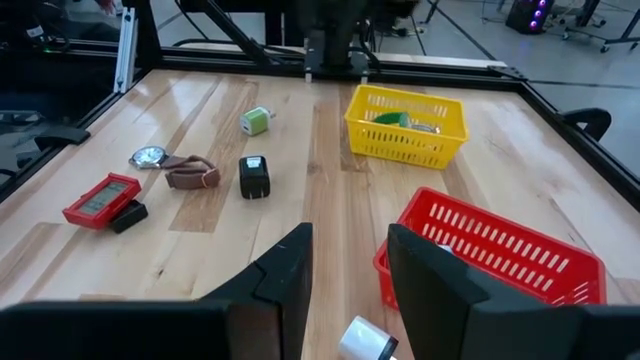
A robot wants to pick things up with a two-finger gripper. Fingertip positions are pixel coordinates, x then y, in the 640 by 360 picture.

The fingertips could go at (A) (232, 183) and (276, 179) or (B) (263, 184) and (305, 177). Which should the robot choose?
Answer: A

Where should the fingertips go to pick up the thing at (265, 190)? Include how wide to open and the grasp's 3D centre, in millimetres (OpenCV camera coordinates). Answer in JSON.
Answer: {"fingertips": [[231, 185], [277, 180]], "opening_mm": 53, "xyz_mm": [-75, 2, 377]}

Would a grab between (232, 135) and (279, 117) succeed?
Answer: Yes

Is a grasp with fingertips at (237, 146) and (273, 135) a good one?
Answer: No

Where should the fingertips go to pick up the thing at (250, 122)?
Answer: [[239, 130], [273, 122]]

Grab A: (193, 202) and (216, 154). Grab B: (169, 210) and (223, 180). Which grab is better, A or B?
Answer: A

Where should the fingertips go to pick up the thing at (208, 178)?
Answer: [[154, 189], [221, 163]]

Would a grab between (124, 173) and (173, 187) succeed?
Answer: No

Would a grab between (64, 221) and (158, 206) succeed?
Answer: Yes

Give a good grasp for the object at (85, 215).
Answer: [[61, 235], [157, 197]]

